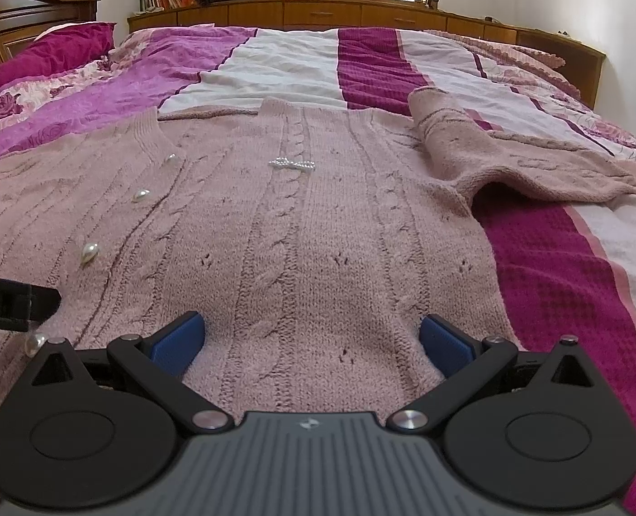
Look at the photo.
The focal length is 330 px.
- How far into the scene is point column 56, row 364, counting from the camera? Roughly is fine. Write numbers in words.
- Sixty-six millimetres.
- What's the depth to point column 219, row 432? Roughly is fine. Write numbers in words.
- Fifty-four millimetres.
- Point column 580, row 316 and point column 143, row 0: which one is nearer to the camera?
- Point column 580, row 316.
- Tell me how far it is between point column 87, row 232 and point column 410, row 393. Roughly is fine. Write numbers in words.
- Two hundred two millimetres.
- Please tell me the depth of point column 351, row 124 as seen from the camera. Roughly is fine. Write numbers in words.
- Three hundred thirty millimetres.
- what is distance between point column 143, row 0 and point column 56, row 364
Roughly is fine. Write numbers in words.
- Three thousand twenty-six millimetres.
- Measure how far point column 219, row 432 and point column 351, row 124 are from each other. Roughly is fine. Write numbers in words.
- Three hundred twenty-eight millimetres.
